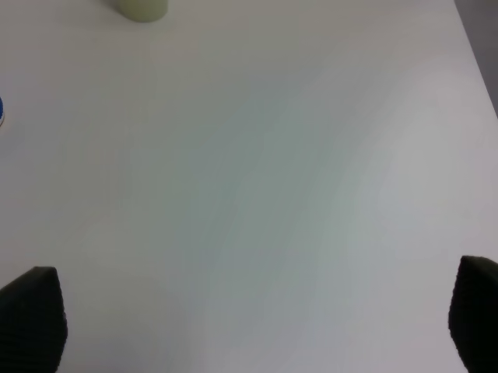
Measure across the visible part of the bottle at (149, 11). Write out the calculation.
True size ≈ 4.9 cm
Edges: (120, 11), (166, 11)
Size in the image = 166 − 120 = 46 px
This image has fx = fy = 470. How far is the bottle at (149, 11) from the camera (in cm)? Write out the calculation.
Depth = focal length × true size ÷ size in the image = 470 × 4.9 ÷ 46 = 50.1 cm
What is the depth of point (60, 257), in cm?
34.1
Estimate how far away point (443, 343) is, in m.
0.34
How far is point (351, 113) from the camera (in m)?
0.47
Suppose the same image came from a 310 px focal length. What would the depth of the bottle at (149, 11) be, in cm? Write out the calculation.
Depth = focal length × true size ÷ size in the image = 310 × 4.9 ÷ 46 = 33.0 cm
